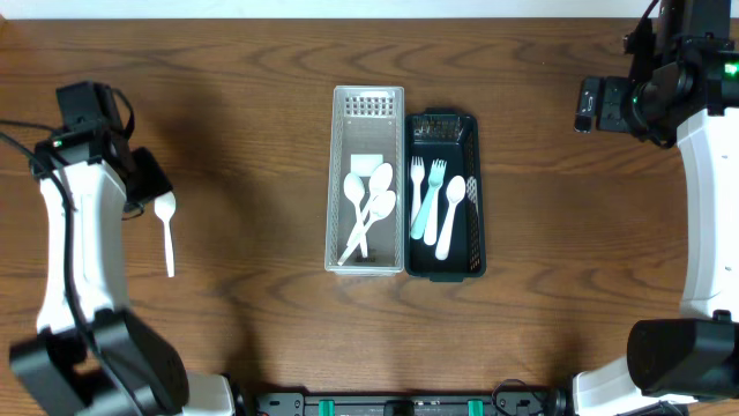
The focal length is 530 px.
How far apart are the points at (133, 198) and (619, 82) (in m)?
0.63
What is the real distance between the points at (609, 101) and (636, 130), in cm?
4.7
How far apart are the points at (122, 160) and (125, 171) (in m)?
0.02
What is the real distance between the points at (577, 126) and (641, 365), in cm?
30.7
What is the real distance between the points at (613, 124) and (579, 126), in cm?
4.2
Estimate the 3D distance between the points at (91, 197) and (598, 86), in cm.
58.5
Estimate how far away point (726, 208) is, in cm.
42.7
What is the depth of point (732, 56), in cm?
45.8
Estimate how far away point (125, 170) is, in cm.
57.2
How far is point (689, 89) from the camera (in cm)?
46.6
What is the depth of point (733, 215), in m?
0.42
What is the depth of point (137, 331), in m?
0.43
